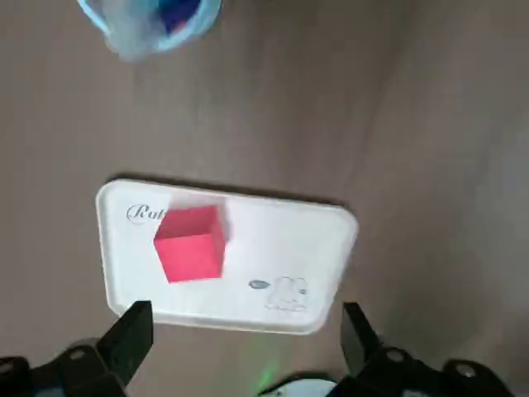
### teleop here, will the tray at <290, 248> fit between the pads at 20 in open?
[a] Yes
[b] No
a

### Is the tray at <290, 248> or is the red foam block at <189, 243> the farther one from the camera?
[a] the red foam block
[b] the tray
b

